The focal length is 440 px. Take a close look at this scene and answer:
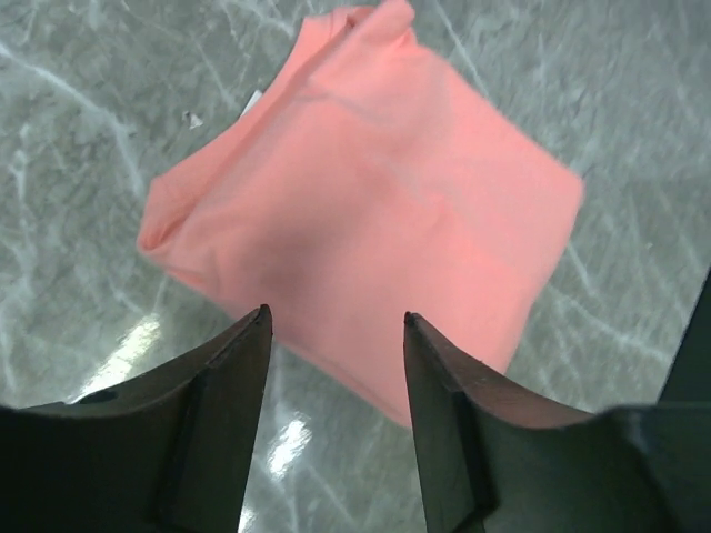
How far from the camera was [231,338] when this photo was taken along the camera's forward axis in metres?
0.11

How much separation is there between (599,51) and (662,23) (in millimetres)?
100

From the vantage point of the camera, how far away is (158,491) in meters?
0.07

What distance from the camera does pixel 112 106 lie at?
0.815ft

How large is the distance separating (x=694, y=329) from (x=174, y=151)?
45.0 centimetres

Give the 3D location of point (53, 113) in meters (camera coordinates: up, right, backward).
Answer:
(0.086, -0.166, -0.238)

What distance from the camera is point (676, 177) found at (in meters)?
0.40

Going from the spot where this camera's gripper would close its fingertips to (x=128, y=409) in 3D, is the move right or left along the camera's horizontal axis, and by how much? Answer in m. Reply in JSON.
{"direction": "left", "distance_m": 0.028}

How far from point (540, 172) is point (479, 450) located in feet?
0.98

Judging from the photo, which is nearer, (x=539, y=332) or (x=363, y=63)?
(x=363, y=63)

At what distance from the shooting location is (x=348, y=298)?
0.27 m

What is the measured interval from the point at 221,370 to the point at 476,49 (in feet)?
1.12

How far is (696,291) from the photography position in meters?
0.40

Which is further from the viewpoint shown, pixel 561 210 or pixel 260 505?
pixel 561 210

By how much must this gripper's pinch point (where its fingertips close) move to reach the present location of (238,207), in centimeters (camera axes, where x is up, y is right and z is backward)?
(5.4, -6.1, -10.3)

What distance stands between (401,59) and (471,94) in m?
0.06

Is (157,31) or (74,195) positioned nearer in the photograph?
(74,195)

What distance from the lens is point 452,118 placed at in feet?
1.00

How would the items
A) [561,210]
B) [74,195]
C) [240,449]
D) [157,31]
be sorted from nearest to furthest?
[240,449]
[74,195]
[157,31]
[561,210]

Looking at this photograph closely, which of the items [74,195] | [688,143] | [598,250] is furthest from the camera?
[688,143]

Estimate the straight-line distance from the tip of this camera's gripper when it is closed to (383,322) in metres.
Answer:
0.12

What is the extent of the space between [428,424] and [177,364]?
0.06m

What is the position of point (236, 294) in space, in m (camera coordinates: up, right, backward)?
(-0.014, -0.067, -0.247)

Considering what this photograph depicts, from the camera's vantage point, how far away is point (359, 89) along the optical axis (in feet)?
0.93

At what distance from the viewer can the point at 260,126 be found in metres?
0.26

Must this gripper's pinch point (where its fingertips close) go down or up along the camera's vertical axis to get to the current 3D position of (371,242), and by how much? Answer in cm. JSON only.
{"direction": "up", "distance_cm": 3.4}

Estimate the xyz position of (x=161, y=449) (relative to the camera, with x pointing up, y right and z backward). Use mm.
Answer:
(-28, -30, -67)
